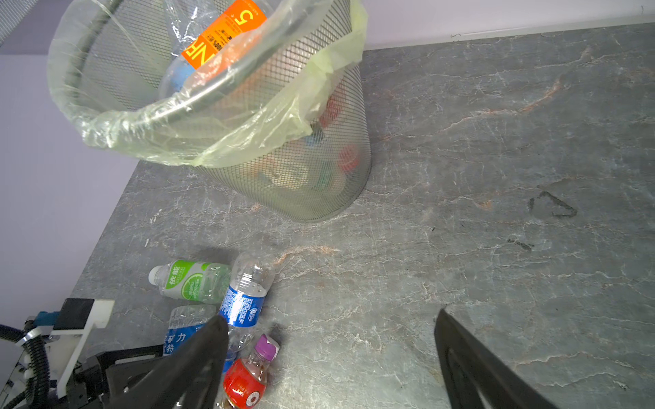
(1) From this view, does the blue label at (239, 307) appear wider than 10 centimetres? Answer in JSON.
Solution: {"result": false}
(2) How far should the blue label at (239, 307) move left/right, up/down and forward/back, in the camera's frame, to reach where the purple cap at (267, 347) is? (in cm) Count left and up and forward as positive. Answer in JSON.
Solution: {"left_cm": -4.0, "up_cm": -4.9, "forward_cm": -0.6}
